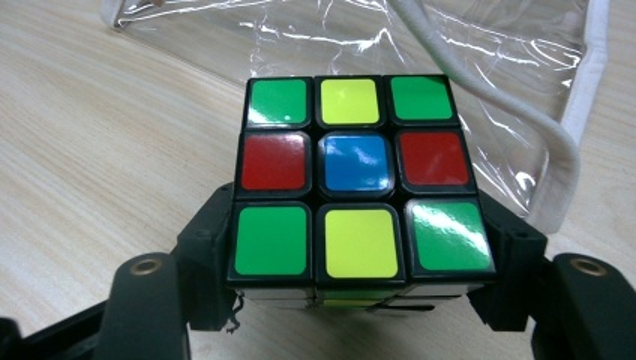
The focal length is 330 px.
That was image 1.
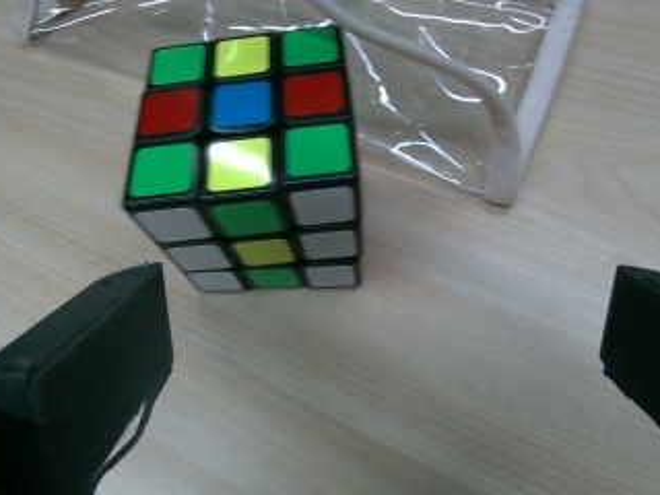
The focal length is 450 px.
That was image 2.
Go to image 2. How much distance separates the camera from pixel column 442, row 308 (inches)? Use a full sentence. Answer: From the lens, pixel column 442, row 308 is about 5.6 inches away.
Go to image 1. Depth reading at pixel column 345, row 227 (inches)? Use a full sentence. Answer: The distance from the camera to pixel column 345, row 227 is 2.4 inches.
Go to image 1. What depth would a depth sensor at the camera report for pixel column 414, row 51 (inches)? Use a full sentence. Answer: Along the camera's viewing axis, pixel column 414, row 51 is 6.8 inches out.
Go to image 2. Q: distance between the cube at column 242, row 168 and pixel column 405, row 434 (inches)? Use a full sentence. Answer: Measured in 3D, the distance from the cube at column 242, row 168 to pixel column 405, row 434 is 3.4 inches.
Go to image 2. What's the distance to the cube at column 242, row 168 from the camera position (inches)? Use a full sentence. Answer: Measured from the camera, the cube at column 242, row 168 is 4.2 inches away.
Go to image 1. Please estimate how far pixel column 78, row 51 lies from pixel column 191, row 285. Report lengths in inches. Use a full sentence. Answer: The real-world distance between pixel column 78, row 51 and pixel column 191, row 285 is approximately 7.3 inches.
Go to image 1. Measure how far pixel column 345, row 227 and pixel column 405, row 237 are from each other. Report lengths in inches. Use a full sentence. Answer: The Euclidean distance from pixel column 345, row 227 to pixel column 405, row 237 measures 0.4 inches.
